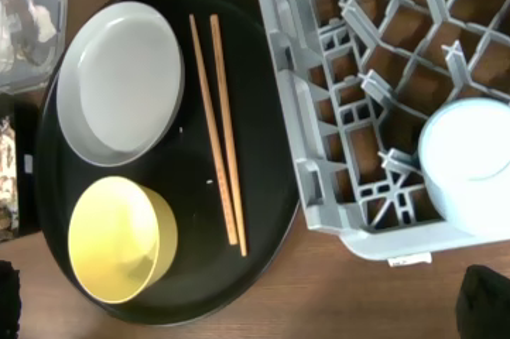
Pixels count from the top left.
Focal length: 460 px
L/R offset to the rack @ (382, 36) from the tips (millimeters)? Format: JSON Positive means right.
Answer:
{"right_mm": 120}
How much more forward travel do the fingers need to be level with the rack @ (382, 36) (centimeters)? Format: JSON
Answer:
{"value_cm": 30.5}
